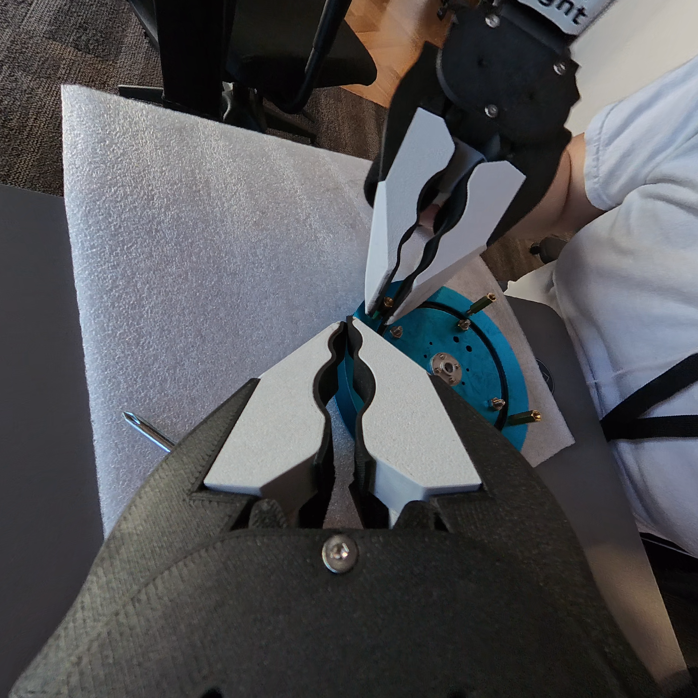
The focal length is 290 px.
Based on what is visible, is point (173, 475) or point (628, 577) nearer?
point (173, 475)

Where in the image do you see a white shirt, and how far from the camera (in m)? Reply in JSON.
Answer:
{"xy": [642, 226], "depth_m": 0.243}

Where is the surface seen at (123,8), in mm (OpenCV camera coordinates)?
(-839, -1267, 1089)

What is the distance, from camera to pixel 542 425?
220 millimetres

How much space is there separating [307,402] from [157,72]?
1.55 metres

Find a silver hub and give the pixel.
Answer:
(445, 368)

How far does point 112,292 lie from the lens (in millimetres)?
134

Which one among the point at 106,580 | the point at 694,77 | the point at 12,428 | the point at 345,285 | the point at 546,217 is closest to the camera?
the point at 106,580

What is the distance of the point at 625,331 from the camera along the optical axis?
0.807 feet

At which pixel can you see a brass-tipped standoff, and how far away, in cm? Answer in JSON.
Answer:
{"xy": [387, 302], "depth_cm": 15.5}

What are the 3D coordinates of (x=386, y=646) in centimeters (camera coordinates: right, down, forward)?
(0.5, 4.1, 4.1)

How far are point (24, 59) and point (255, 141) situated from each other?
1324mm

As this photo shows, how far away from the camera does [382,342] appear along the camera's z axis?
11.4 cm

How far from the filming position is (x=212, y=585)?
4.7 cm

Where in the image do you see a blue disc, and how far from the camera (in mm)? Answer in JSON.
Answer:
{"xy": [472, 362], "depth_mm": 176}

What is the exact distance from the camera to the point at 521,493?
63 mm

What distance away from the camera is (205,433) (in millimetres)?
77

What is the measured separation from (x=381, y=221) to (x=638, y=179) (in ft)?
0.94

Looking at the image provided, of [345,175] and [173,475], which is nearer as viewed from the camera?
[173,475]

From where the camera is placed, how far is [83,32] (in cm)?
98.0

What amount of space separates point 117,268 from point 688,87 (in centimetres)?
42.2

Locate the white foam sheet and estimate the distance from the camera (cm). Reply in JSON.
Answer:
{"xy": [211, 241], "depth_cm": 16.2}
